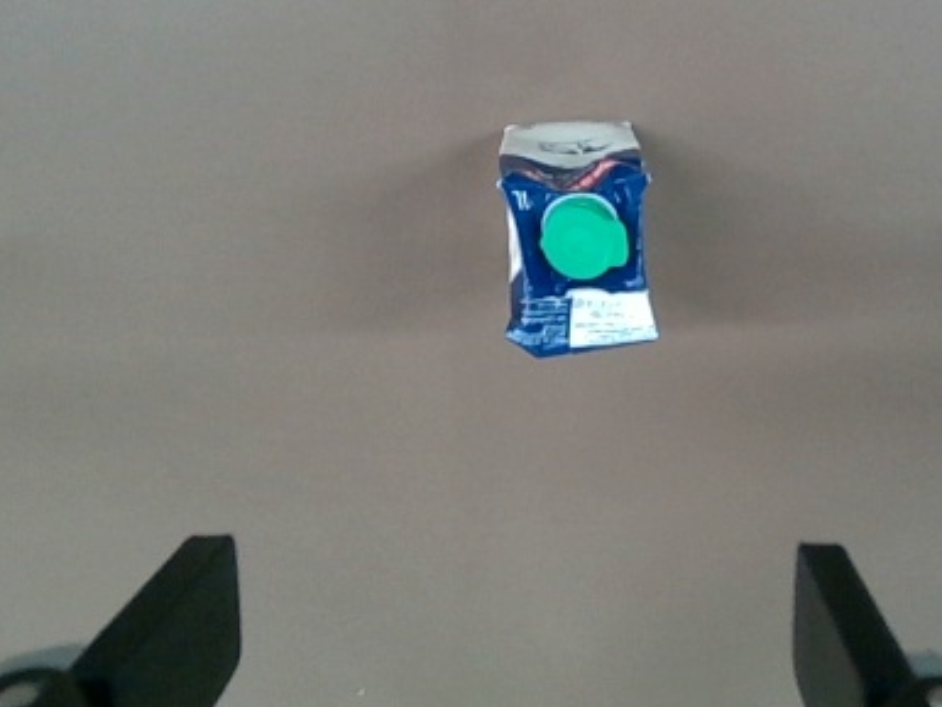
Determine the physical width of the round green cap seen at (585,243). Tell me briefly.
That'd be about 3.4 centimetres.

How far back from the lens is the round green cap seen at (585,243)? Tell me briefly.
37.8 centimetres from the camera.

